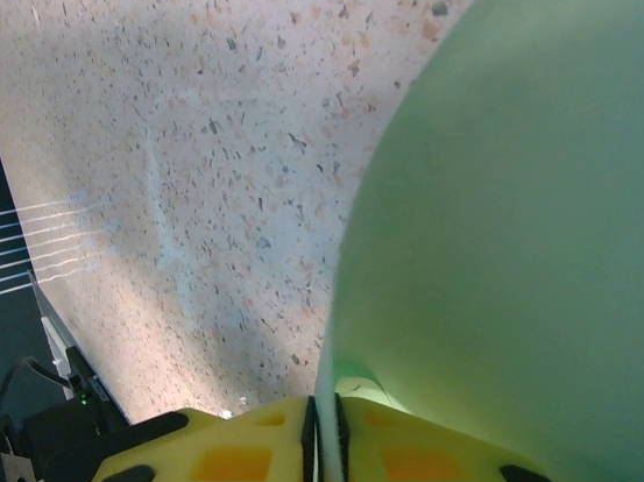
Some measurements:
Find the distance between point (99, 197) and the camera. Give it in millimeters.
It's roughly 255 mm from the lens.
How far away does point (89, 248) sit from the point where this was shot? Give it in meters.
The camera is 0.309 m from point (89, 248).
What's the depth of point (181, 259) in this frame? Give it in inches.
Roughly 7.3 in.
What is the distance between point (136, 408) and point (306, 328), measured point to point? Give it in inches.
I'd say 10.6 in.
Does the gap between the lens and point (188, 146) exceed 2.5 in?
Yes
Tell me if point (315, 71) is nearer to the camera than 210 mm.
Yes
